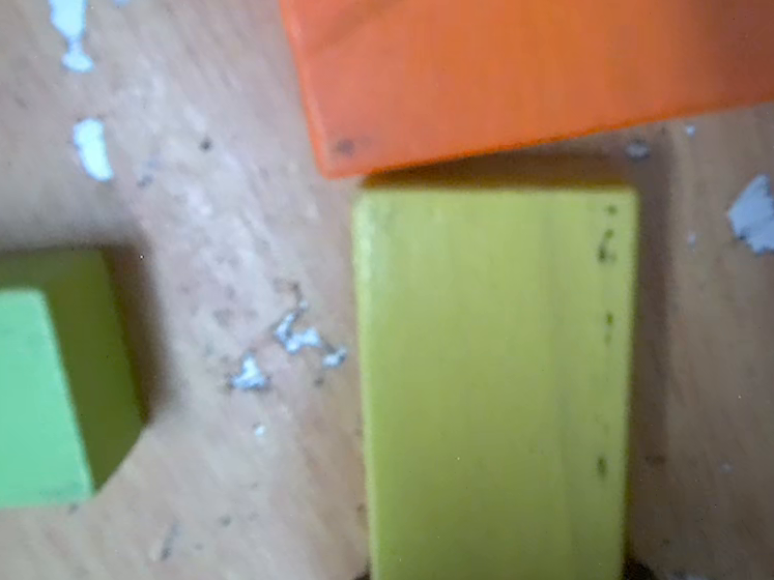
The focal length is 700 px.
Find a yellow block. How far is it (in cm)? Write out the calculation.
Location: (495, 273)
Endpoints: (370, 510), (625, 510)
Span in pixels = 625 - 370 = 255 px
Physical span ~ 2.9 cm
Depth = focal length * physical span / span in pixels = 700 * 2.9 / 255 = 8.0 cm
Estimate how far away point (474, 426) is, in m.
0.08
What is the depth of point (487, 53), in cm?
6.8
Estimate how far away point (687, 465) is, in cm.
9.2
